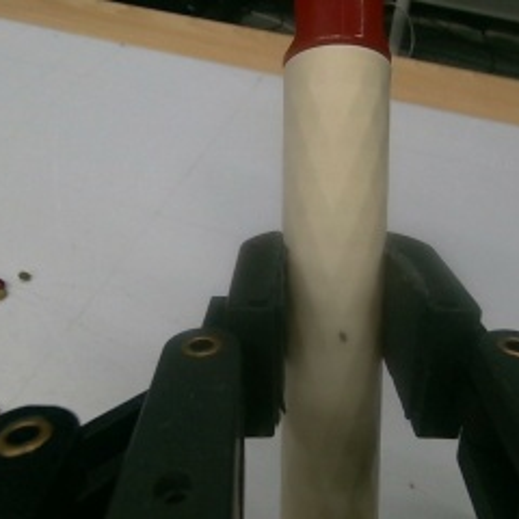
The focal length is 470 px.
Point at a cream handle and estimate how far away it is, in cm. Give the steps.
Pixel: (334, 217)
Opposite edges: (289, 259), (382, 259)
Size in the image = 382 - 289 = 93 px
Real size ≈ 1.8 cm
Depth = focal length × real size / size in the image = 470 × 1.8 / 93 = 9.1 cm
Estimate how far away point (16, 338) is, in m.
0.201
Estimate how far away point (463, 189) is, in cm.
26.5
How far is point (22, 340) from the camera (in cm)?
20.0
